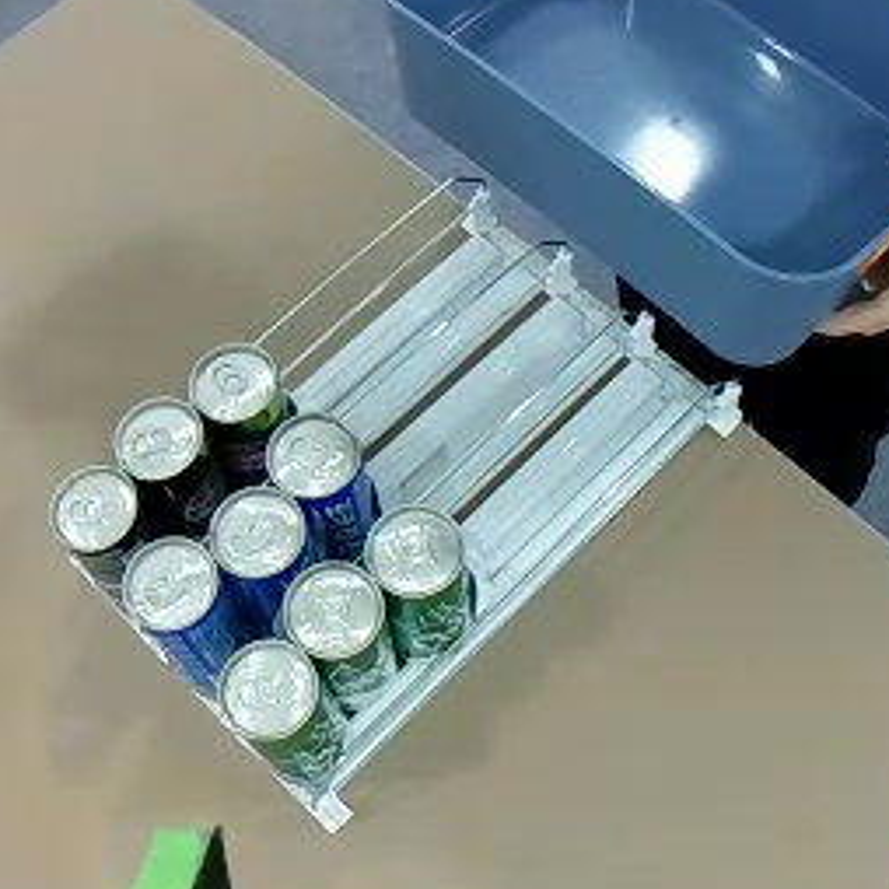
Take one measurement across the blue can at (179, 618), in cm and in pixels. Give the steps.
True size ≈ 4.6 cm
Endpoints: (154, 639), (222, 583)
Size in pixels = √((222 − 154)² + (639 − 583)²) = 88 px
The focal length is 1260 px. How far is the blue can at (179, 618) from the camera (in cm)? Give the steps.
Depth = focal length × true size / size in pixels = 1260 × 4.6 / 88 = 65.9 cm
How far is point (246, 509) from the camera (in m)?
0.65
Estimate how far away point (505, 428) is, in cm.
82.4
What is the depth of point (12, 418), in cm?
82.7
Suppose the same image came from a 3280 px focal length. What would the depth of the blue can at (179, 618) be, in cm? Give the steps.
Depth = focal length × true size / size in pixels = 3280 × 4.6 / 88 = 171.5 cm
